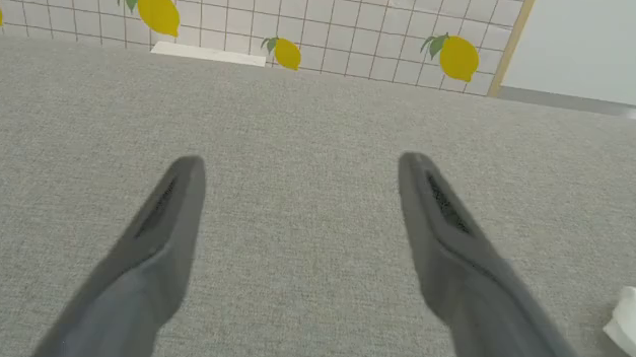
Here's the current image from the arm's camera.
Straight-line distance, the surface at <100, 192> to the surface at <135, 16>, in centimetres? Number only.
75.7

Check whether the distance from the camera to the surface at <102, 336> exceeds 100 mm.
no

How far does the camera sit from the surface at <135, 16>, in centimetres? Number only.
94.1

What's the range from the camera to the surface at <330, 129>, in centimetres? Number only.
39.6

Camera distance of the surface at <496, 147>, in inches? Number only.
16.2

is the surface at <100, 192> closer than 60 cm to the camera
yes

